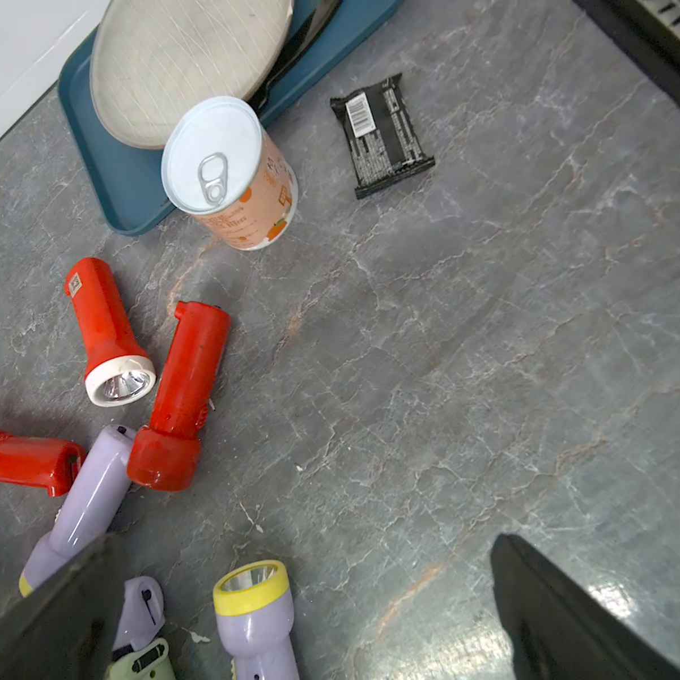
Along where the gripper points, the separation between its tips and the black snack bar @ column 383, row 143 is 22.2 cm.
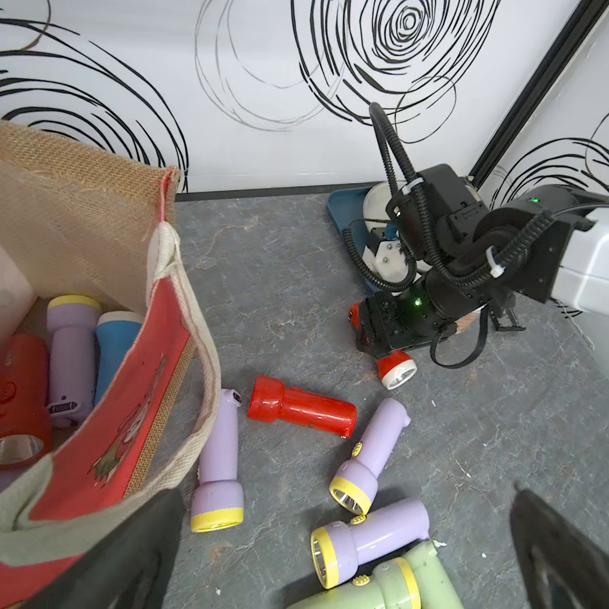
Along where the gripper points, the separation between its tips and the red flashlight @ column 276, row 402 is 22.0 cm.
